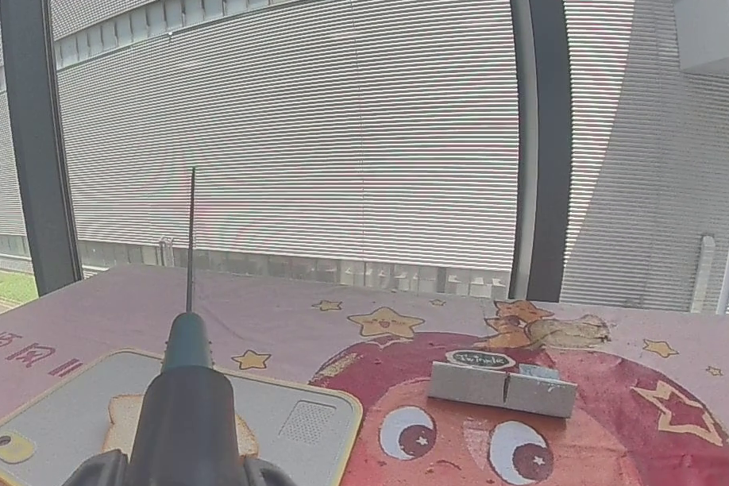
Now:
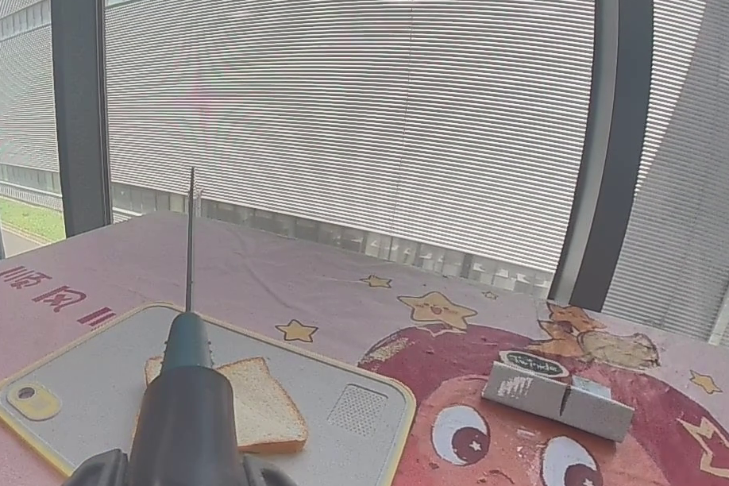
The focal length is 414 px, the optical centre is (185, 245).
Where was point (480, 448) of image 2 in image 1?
[426, 442]
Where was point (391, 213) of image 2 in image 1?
[359, 239]
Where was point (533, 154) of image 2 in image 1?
[472, 164]
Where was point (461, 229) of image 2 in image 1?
[426, 245]
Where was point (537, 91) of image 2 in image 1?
[467, 104]
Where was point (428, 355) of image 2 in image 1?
[376, 365]
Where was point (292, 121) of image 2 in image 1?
[243, 164]
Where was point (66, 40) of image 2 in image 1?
[22, 107]
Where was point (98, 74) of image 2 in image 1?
[56, 137]
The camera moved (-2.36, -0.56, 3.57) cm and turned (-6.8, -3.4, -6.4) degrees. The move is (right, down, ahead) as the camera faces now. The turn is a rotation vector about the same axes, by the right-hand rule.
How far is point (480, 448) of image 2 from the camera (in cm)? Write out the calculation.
Match in image 1: (426, 442)
Lens distortion: too large to triangulate
Depth ≈ 22.0 cm
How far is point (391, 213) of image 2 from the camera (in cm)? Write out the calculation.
Match in image 1: (359, 239)
Lens distortion: too large to triangulate
Depth ≈ 90.2 cm
